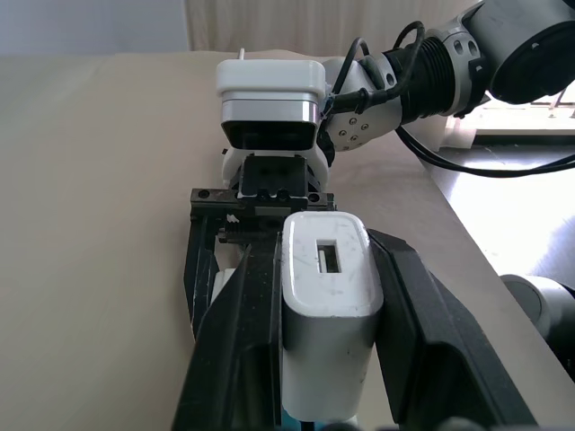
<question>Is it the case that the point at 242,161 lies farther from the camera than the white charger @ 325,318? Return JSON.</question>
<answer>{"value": true}</answer>
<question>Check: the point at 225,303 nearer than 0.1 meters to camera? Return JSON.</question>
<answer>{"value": true}</answer>
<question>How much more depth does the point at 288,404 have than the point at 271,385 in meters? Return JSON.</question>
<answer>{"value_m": 0.031}</answer>
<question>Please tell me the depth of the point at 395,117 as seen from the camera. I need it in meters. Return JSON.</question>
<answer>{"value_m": 0.271}</answer>
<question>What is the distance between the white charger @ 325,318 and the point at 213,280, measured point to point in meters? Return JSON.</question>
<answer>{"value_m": 0.114}</answer>
